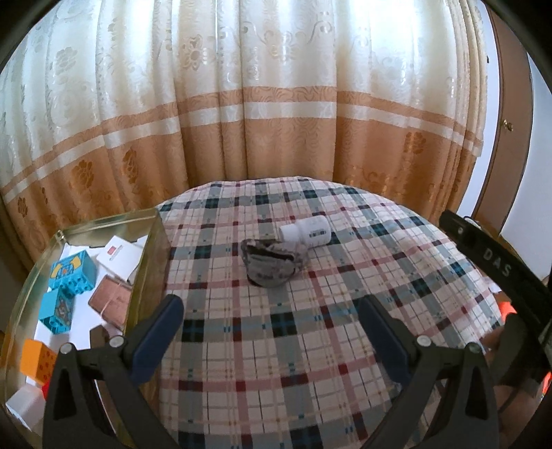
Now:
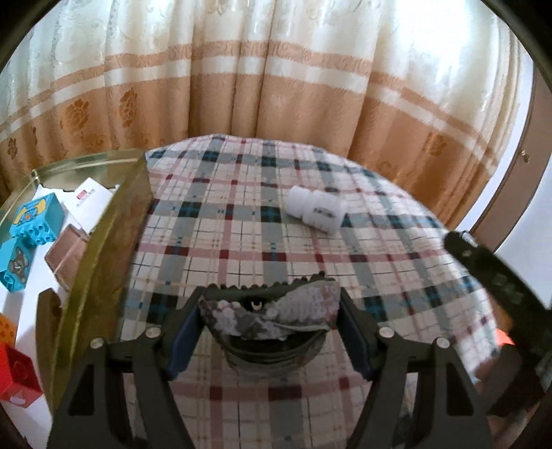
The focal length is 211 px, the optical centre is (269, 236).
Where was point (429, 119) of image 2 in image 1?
[404, 121]
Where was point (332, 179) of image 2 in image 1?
[319, 204]
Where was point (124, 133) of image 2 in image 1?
[131, 189]
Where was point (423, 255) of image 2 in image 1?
[408, 253]
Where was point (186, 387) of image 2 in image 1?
[218, 384]
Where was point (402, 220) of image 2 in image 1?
[385, 226]
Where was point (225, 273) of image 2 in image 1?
[238, 297]
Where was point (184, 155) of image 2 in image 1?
[189, 205]
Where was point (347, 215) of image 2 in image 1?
[333, 233]
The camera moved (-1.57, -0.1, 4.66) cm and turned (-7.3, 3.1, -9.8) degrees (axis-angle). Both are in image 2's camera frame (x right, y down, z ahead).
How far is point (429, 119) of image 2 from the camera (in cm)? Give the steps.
In image 1: (404, 121)
Lens distortion: too large to triangulate
Estimated depth ≈ 35.5 cm
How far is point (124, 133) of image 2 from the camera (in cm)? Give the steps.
In image 1: (131, 189)
Lens distortion: too large to triangulate
Estimated depth ≈ 31.0 cm
